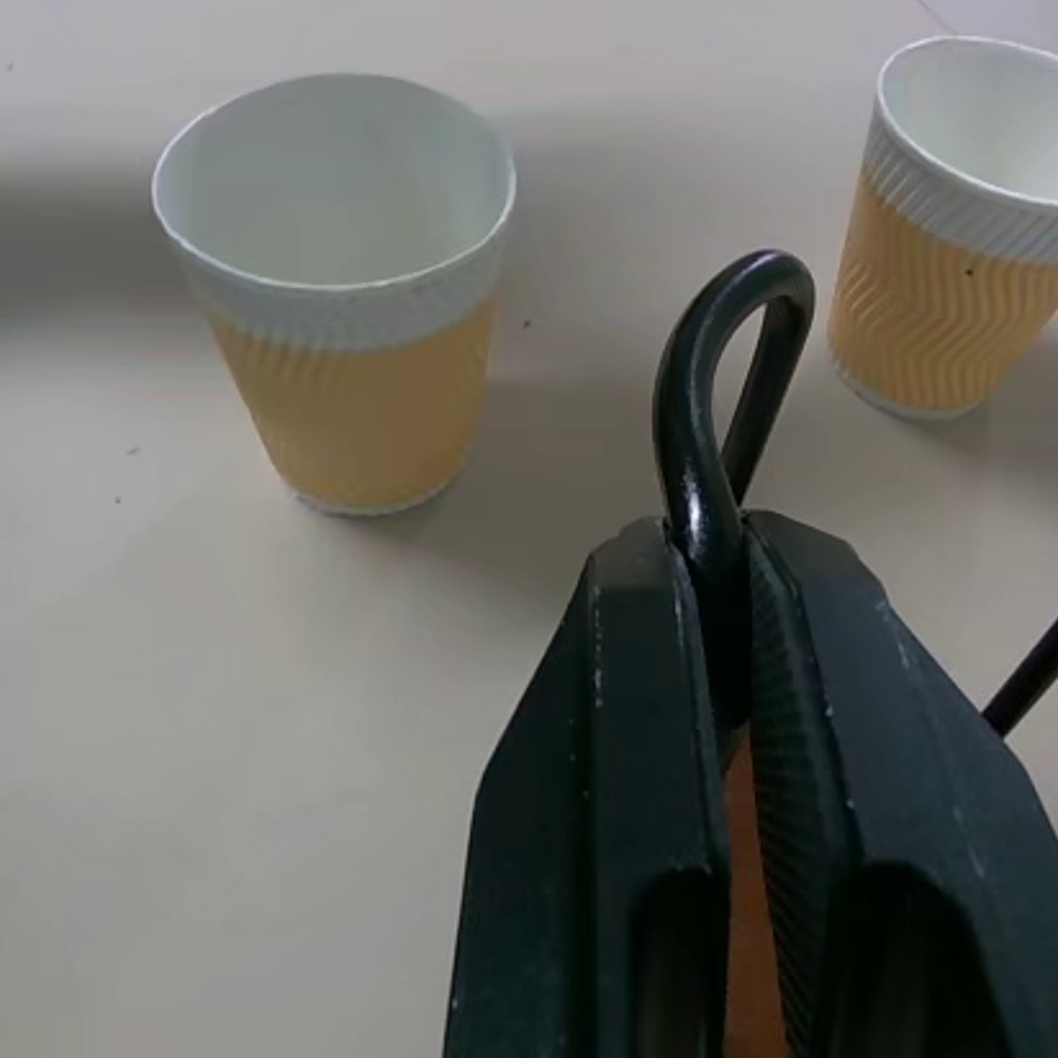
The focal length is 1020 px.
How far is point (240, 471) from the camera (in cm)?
26.8
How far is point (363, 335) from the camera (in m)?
0.203
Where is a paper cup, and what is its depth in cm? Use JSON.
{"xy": [337, 204], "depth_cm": 24.5}
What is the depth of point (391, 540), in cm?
25.9
